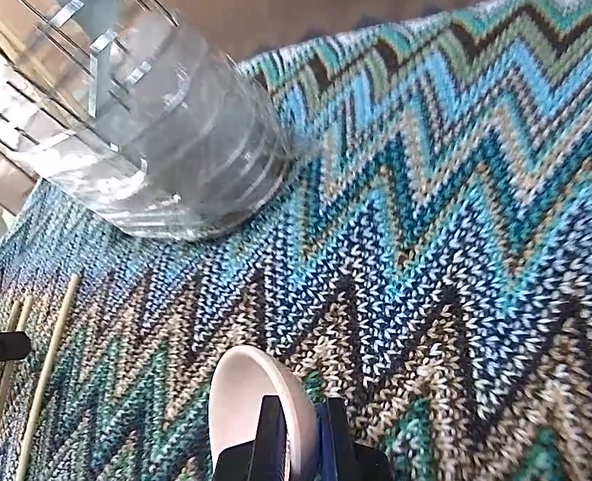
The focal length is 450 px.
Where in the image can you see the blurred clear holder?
(173,142)

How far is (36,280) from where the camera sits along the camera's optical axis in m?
0.329

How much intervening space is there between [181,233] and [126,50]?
10.8cm

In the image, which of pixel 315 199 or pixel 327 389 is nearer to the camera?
pixel 327 389

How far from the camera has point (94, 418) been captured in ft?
0.665

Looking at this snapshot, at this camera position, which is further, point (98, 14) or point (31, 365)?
point (31, 365)

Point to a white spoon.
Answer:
(255, 389)

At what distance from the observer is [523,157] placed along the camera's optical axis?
151mm

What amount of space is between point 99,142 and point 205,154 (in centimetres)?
4.7

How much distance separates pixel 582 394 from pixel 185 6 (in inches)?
14.02

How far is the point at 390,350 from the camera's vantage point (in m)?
0.144

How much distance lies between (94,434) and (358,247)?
161 millimetres

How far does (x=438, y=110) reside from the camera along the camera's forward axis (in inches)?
7.36

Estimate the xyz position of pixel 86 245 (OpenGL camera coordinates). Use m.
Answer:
(-0.156, -0.001, -0.309)

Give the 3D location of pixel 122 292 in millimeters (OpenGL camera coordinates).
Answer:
(-102, -29, -248)

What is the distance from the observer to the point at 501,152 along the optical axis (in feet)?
0.517

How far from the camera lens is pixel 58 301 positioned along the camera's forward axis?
29.0 centimetres

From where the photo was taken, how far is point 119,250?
0.908ft

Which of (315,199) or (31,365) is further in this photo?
(31,365)
